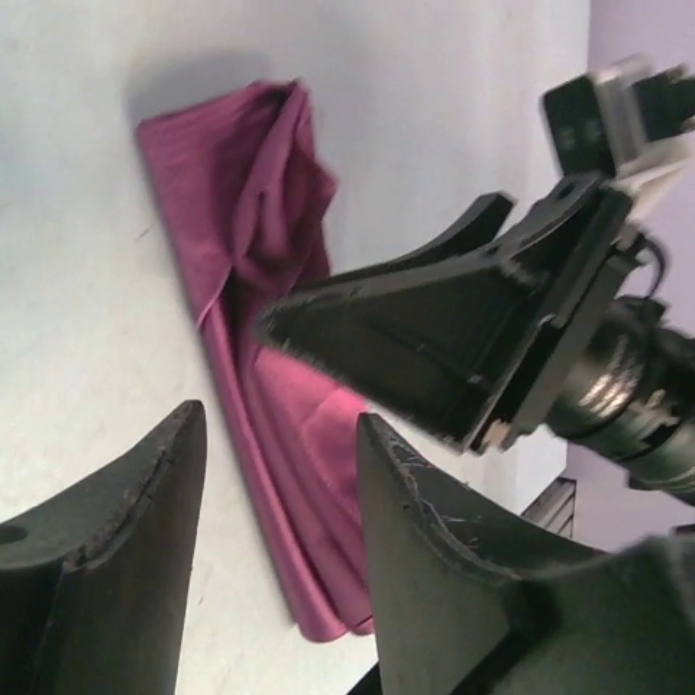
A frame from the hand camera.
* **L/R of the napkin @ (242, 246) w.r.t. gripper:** left
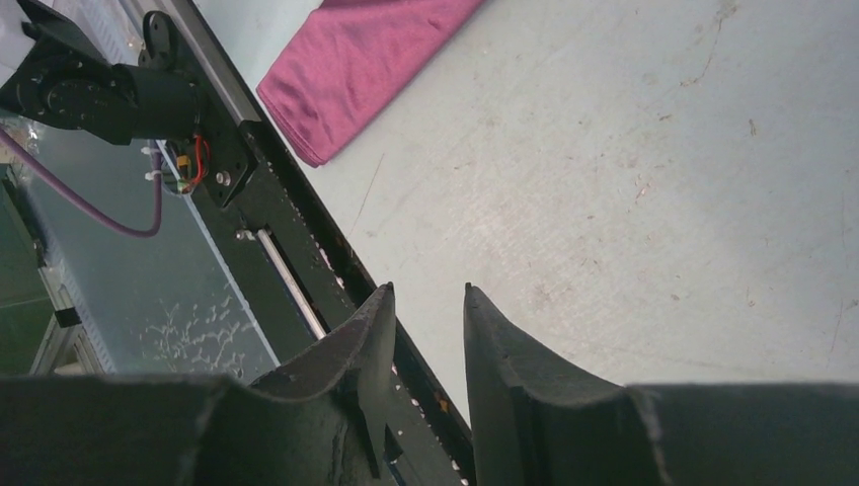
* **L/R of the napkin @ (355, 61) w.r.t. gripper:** left
